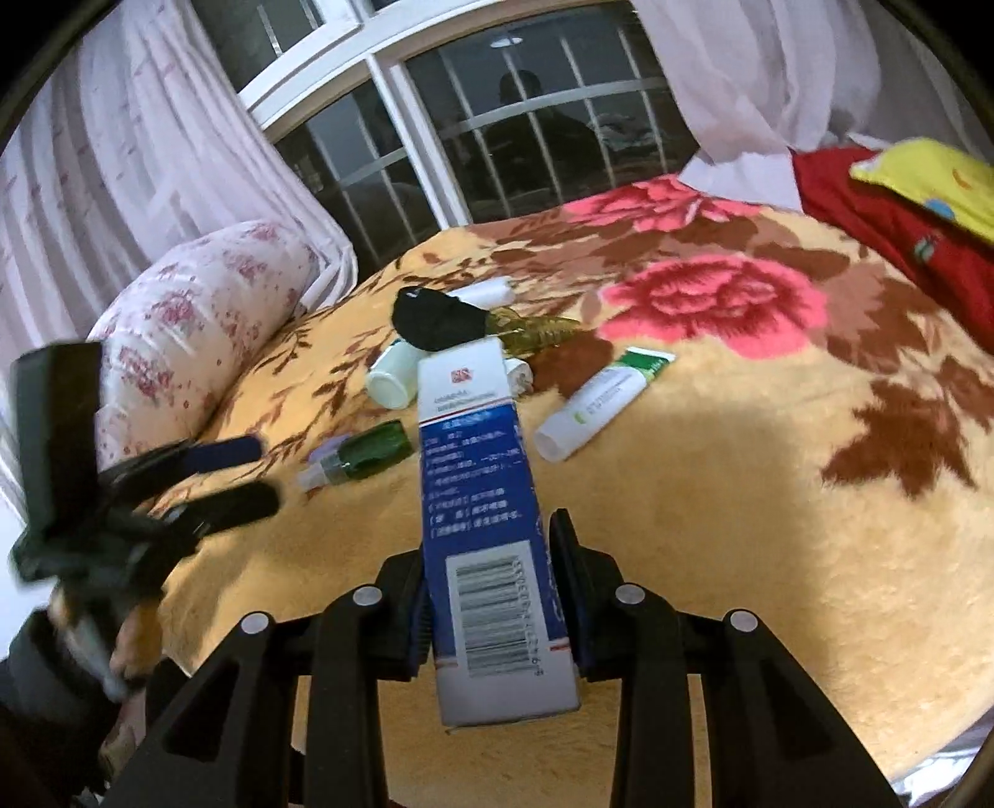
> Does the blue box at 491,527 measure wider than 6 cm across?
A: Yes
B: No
B
